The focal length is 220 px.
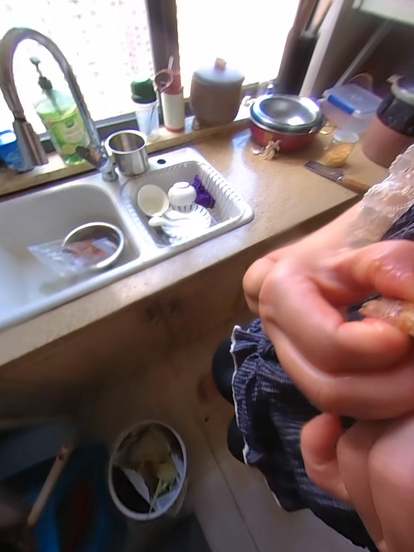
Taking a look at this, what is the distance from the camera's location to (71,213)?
82.8cm

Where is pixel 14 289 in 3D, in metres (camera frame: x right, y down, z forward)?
(-0.647, 0.045, 0.739)

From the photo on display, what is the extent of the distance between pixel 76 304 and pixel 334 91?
57.19 inches

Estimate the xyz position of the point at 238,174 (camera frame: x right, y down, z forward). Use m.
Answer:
(0.123, -0.397, 0.859)

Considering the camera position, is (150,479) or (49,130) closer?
(49,130)

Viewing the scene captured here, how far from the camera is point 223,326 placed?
1.279 metres

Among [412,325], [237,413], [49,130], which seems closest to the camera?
[412,325]

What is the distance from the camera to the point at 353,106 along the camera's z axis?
1.000 m

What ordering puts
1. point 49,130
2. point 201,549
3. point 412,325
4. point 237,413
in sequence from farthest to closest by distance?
point 201,549 → point 49,130 → point 237,413 → point 412,325

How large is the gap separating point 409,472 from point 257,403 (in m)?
0.335

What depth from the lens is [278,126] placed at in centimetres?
86.1

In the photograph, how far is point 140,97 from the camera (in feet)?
2.429

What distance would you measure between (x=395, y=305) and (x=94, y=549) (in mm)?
1346

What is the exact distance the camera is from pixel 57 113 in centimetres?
66.4

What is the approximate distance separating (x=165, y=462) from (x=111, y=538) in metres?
0.331

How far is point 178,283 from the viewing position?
62.7cm

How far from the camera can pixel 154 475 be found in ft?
2.878

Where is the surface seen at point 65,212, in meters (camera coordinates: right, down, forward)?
(-0.526, -0.235, 0.818)

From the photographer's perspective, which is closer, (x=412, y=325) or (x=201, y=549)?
(x=412, y=325)

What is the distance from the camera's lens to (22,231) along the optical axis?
77.7 centimetres

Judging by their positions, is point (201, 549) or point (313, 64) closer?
point (201, 549)

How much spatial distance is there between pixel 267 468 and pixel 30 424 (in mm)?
989

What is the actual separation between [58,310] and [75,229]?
0.359 metres
